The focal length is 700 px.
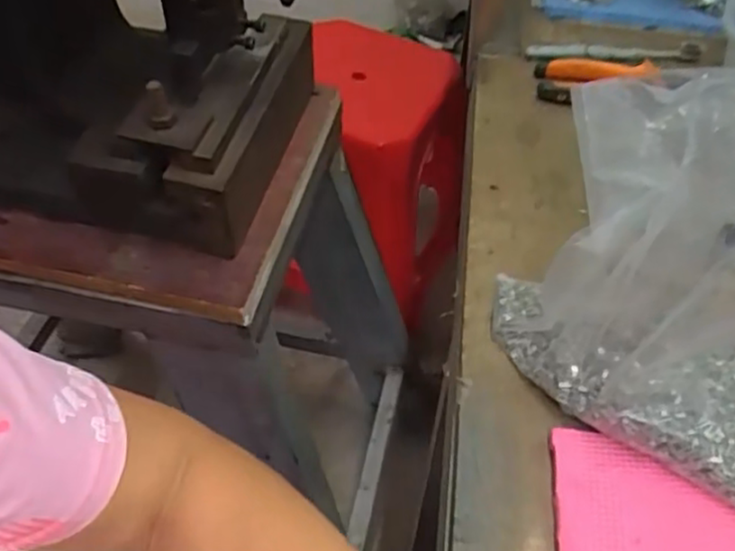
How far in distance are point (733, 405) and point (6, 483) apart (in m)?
0.374

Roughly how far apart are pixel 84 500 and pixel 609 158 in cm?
30.7

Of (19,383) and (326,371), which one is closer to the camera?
(19,383)

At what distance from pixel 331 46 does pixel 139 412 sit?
0.784 m

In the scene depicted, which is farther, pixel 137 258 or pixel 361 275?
pixel 361 275

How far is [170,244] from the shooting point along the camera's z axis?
0.574 meters

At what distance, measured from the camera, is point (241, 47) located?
55.4cm

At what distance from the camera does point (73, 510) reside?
29.2 centimetres

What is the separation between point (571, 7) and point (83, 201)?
0.525 meters

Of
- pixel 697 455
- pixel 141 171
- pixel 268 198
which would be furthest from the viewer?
pixel 268 198

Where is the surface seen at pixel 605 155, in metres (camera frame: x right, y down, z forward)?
(0.130, -0.066, 0.381)

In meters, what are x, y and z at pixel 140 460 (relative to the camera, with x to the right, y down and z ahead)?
(-0.106, 0.087, 0.335)

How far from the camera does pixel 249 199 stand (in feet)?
2.044

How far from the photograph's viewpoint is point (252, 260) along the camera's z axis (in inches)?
22.48

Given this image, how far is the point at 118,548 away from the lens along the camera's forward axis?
1.150ft

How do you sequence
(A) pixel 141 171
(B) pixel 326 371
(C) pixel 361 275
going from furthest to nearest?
(B) pixel 326 371 > (C) pixel 361 275 > (A) pixel 141 171

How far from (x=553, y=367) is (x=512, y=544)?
111 mm

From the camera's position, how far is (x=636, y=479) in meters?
0.408

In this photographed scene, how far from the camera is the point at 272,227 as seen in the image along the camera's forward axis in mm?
605

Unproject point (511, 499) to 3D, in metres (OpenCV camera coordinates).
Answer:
(0.085, 0.133, 0.415)

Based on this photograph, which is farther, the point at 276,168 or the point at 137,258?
the point at 276,168

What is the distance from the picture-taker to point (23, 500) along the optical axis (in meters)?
0.273

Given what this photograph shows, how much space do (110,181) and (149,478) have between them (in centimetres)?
28.1
